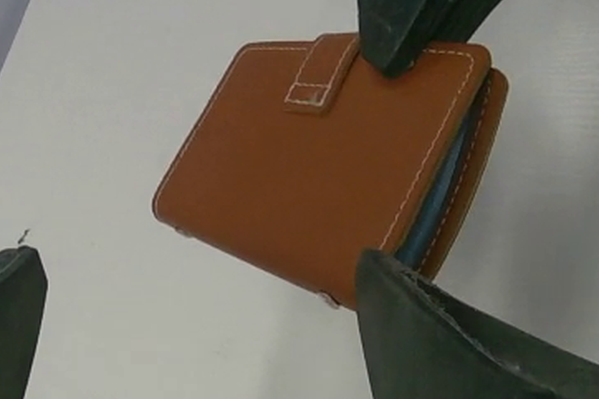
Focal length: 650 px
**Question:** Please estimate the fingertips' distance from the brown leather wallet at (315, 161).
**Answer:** Approximately 5.2 cm

